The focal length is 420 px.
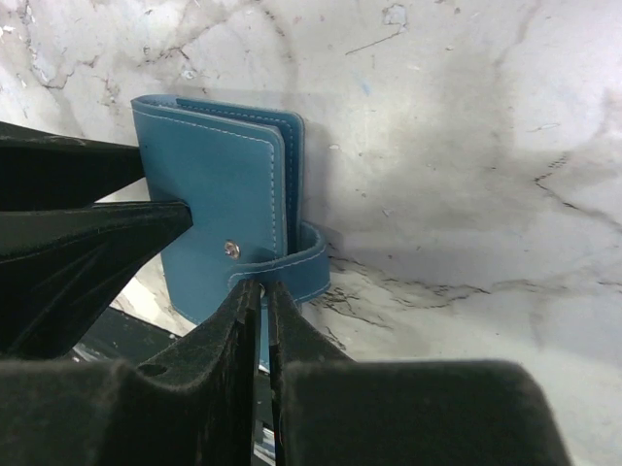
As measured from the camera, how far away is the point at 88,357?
33.4cm

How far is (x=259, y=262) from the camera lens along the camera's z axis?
0.151 metres

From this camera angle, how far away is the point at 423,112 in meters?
0.125

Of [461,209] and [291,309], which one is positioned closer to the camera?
[291,309]

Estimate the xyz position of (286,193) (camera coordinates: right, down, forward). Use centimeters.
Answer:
(-0.9, -1.4, 15.3)

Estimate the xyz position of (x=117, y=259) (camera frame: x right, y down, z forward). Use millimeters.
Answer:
(-74, 10, 156)

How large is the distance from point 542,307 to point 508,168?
46 millimetres

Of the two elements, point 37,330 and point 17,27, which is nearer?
point 37,330

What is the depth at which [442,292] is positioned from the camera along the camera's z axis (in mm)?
149

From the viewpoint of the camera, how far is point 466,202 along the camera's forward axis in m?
0.131

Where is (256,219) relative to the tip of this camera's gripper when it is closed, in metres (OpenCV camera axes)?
(-0.003, -0.024, 0.001)

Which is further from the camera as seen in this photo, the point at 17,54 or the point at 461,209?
the point at 17,54

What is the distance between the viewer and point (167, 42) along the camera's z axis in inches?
6.25

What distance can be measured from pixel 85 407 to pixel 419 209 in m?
0.122

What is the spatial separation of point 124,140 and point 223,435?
167 millimetres

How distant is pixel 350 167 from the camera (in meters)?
0.145

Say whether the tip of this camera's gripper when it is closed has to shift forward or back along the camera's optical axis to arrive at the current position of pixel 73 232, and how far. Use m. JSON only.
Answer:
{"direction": "back", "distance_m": 0.019}

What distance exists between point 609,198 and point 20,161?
18.5 cm

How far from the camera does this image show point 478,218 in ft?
0.431

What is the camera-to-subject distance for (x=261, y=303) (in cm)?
15.5

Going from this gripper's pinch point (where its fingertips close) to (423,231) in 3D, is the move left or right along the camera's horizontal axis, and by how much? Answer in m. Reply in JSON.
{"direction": "right", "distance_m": 0.054}

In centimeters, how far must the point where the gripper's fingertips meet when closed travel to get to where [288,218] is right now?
2.8

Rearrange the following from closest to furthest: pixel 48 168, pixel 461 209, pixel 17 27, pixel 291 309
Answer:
pixel 291 309 < pixel 461 209 < pixel 48 168 < pixel 17 27

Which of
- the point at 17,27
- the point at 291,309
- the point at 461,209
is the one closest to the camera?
the point at 291,309

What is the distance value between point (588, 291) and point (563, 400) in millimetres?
43

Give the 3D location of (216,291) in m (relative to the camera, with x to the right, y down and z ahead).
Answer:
(-0.042, 0.026, 0.183)
